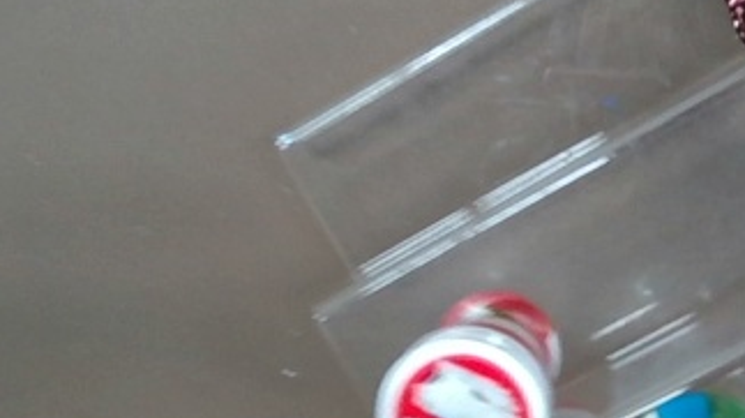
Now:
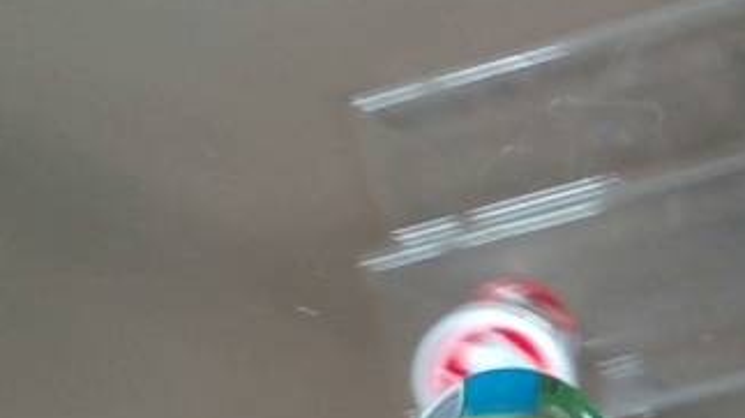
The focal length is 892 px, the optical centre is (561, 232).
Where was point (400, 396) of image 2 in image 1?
out of view
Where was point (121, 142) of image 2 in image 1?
[52, 244]
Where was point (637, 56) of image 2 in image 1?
[564, 15]
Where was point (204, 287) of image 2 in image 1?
[176, 374]
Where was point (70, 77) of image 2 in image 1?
out of view
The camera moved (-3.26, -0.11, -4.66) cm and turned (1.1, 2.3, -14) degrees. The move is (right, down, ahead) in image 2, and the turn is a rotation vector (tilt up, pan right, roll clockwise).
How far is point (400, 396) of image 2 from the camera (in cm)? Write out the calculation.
Match in image 1: out of view, so can't triangulate
Depth ≈ 50.9 cm
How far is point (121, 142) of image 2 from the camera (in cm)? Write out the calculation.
Match in image 1: (52, 244)
Lens distortion: small
Without the rotation = (52, 244) rotated by (-1.1, -2.3, 14) degrees = (15, 131)
Parallax in x = 15 − 121 = -106 px
Pixels from centre = 15 − 561 = -546 px
Depth = (focal length × move right − pixels from centre × move ahead) ÷ parallax = (892 × (-3.26) − (-546) × (-4.66)) ÷ (-106) = (-2907.92 − 2544.36) ÷ (-106) = -5452.28 ÷ (-106) = 51.4 cm
